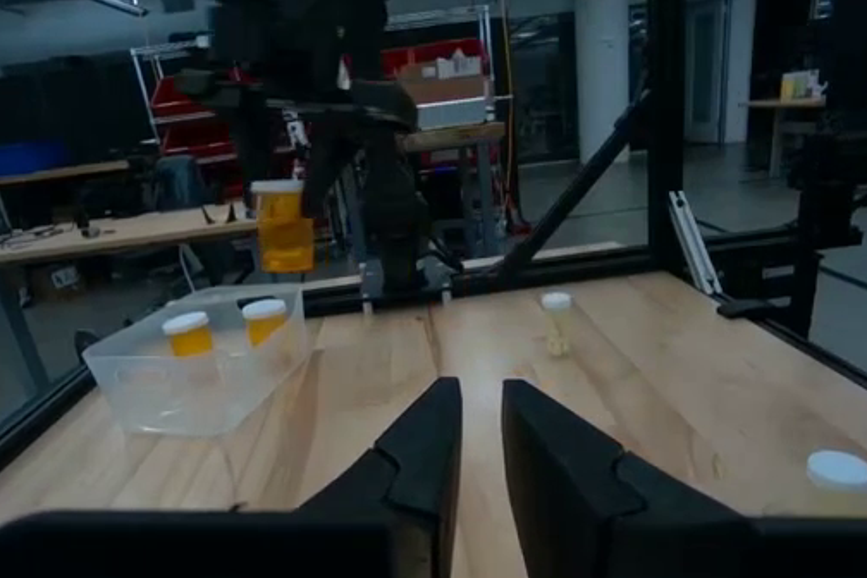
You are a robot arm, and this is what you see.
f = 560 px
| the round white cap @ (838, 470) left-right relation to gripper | Right. |
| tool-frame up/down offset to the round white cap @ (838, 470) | 11cm down. |
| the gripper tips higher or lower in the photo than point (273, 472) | Higher. |
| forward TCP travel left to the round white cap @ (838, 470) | 13cm. |
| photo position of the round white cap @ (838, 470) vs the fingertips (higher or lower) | Lower. |
